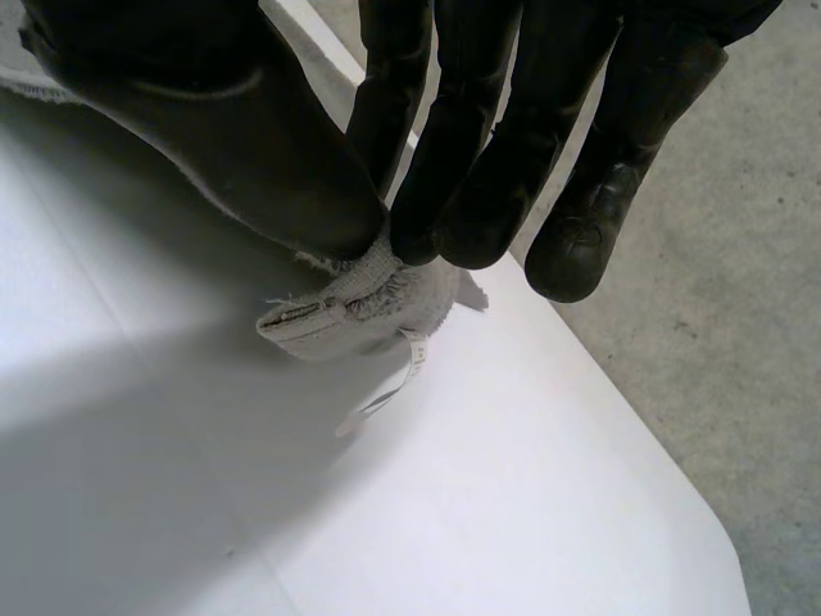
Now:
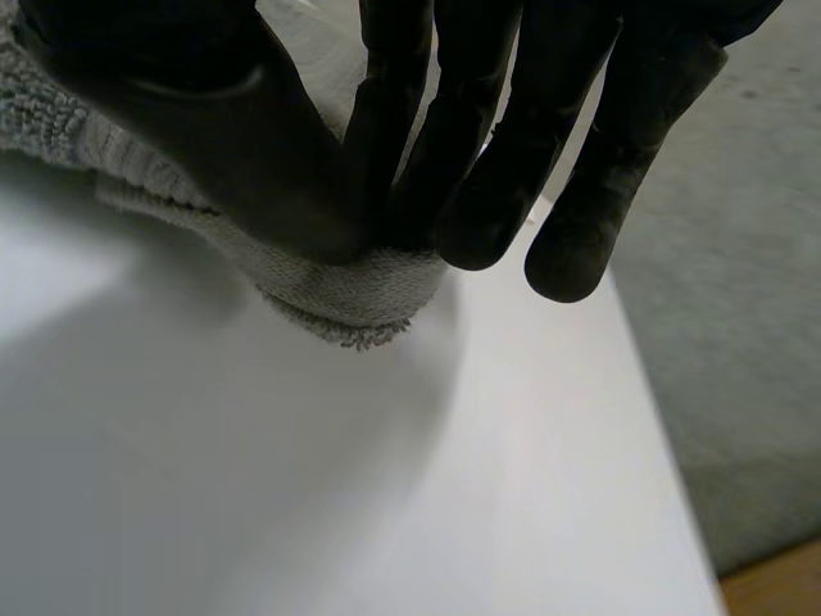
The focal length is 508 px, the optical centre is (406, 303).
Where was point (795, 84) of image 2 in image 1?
out of view
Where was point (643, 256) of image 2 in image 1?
[788, 568]
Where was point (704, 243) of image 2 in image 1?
out of view
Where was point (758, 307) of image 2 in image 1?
out of view
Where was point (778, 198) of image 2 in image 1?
out of view
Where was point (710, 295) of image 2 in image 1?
out of view
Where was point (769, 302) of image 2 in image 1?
out of view
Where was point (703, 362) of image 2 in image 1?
out of view
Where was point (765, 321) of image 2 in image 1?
out of view
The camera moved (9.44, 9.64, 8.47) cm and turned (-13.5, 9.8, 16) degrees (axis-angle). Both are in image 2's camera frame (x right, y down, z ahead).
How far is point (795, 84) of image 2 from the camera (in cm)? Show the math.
Same point in image 1: out of view, so can't triangulate
Estimated depth ≈ 49.6 cm
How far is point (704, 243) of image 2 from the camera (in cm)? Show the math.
Same point in image 1: out of view, so can't triangulate
Estimated depth ≈ 58.5 cm
